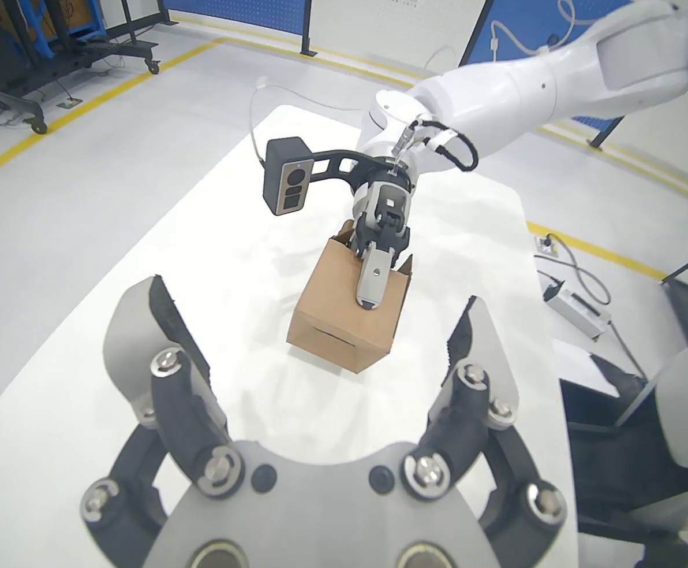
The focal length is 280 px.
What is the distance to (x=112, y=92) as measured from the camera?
1638 mm

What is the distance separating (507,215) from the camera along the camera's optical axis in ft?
1.93

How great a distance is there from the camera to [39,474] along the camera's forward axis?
0.19 m

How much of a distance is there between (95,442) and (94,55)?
8.516ft

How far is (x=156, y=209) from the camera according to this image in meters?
1.16

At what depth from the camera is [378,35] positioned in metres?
2.40

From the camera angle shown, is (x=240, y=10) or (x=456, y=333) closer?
(x=456, y=333)

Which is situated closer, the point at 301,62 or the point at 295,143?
the point at 295,143

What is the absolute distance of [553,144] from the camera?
8.127 ft

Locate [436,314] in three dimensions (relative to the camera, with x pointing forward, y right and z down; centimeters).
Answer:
(39.5, 13.0, 4.3)

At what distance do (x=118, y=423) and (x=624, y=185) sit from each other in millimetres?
3377

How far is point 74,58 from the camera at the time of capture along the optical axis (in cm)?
147.8

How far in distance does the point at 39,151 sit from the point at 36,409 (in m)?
1.82

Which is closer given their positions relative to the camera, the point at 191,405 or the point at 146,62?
the point at 191,405

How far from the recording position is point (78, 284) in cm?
89.2

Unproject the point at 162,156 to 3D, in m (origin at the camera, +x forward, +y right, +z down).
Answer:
(1.368, -0.959, -0.677)

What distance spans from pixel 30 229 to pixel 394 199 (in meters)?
1.51

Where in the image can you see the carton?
(336, 320)
